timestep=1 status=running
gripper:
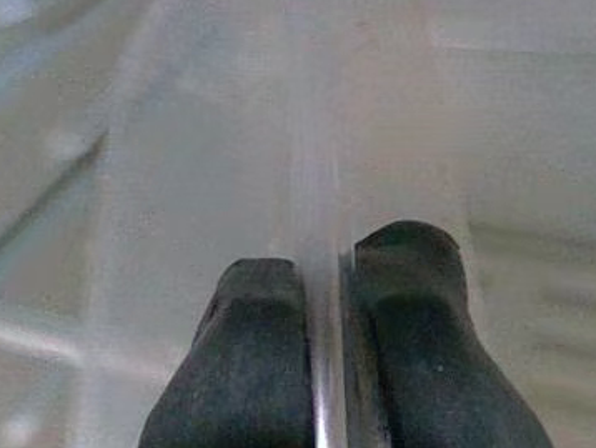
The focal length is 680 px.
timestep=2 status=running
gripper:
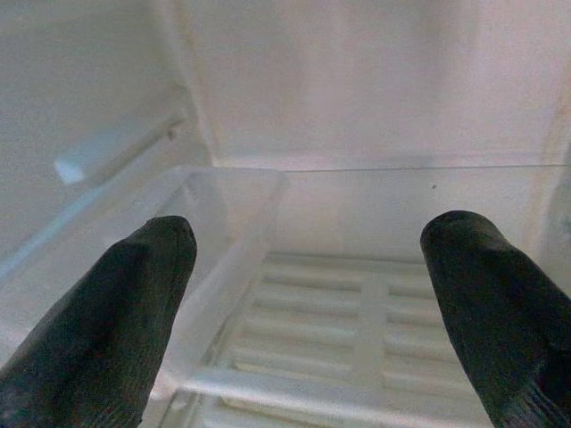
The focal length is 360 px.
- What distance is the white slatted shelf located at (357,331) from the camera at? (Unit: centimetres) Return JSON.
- {"estimate_cm": 35.4}
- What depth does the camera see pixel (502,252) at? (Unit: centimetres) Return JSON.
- {"estimate_cm": 7.3}
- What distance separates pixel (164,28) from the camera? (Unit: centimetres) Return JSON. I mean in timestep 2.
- {"estimate_cm": 30.4}
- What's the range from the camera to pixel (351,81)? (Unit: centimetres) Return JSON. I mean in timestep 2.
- {"estimate_cm": 29.8}
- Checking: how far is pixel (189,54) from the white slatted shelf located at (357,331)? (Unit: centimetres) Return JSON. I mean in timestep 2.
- {"estimate_cm": 30.8}
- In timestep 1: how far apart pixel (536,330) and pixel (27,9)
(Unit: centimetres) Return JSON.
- {"estimate_cm": 29.4}
